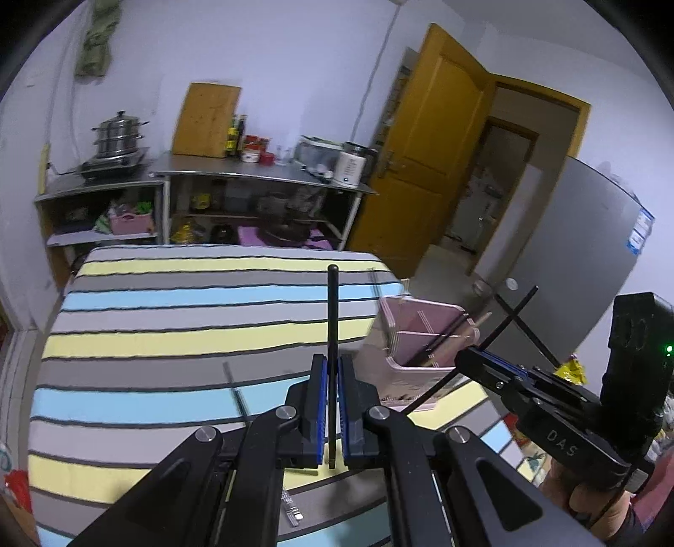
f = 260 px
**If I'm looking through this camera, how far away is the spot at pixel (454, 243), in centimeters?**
347.3 cm

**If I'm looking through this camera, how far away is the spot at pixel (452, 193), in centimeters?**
179.6 cm

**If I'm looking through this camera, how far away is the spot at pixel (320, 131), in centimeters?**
142.3 cm

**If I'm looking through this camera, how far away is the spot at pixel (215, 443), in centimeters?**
6.0 cm

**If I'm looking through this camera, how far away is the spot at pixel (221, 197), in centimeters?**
133.2 cm

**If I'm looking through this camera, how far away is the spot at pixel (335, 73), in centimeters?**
117.3 cm

